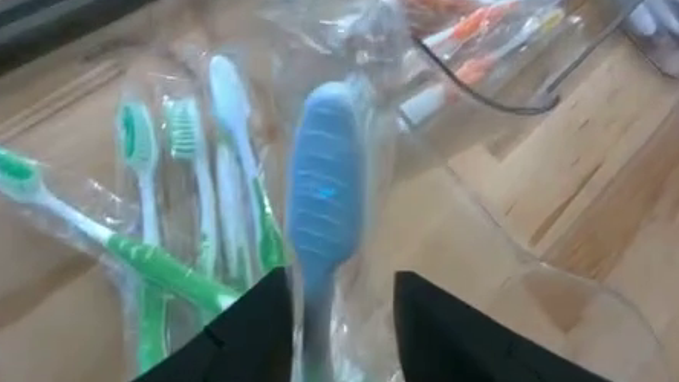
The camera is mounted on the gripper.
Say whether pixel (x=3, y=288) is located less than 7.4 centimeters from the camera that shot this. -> no
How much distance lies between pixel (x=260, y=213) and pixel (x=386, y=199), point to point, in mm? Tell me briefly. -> The Euclidean distance from pixel (x=260, y=213) to pixel (x=386, y=199) measures 84 millimeters.
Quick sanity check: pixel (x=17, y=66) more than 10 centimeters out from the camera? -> yes
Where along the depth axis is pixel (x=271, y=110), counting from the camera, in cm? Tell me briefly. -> The camera is separated from pixel (x=271, y=110) by 25.3 centimeters.
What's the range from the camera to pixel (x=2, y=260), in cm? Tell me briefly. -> The depth of pixel (x=2, y=260) is 18.2 centimeters.
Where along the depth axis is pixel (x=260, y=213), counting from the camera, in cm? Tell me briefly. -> Measured from the camera, pixel (x=260, y=213) is 19.9 centimeters away.
